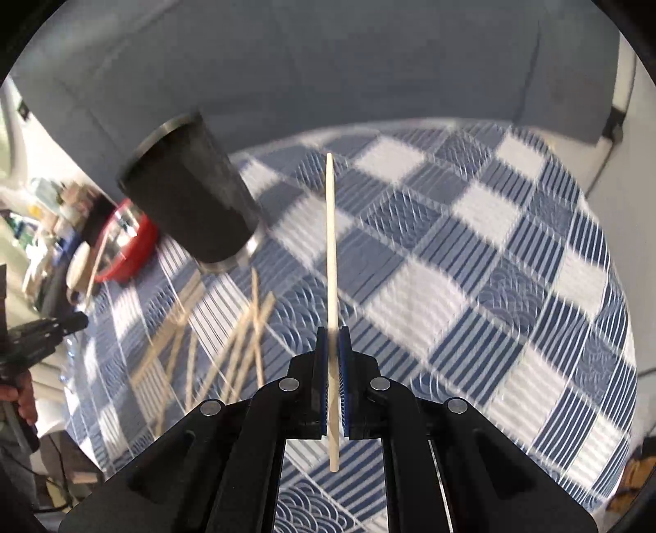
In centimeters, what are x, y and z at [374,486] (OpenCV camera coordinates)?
(4.1, 18.3, 15.6)

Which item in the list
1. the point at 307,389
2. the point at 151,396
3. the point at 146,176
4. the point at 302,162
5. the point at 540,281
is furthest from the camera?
the point at 302,162

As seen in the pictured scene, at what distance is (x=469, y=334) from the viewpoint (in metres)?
0.20

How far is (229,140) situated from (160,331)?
32.9 centimetres

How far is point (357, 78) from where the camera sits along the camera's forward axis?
0.904 feet

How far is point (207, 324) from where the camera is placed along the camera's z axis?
26.6 centimetres

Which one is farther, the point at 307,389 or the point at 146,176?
the point at 146,176

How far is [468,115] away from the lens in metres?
0.30

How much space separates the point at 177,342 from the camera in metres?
0.27

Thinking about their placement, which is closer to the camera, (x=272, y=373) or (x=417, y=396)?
(x=417, y=396)

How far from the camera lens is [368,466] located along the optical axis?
0.17 m

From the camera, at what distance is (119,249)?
36.1cm

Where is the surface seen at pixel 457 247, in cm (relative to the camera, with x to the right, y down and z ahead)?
(13.6, -2.7, 23.8)

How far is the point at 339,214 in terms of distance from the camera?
0.29m

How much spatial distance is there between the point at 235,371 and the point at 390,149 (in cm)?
34.5

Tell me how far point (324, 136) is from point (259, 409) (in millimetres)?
400

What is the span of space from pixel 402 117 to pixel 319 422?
40.8 centimetres

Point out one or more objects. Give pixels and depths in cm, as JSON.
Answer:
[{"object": "black cup", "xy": [189, 197], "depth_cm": 19.5}]
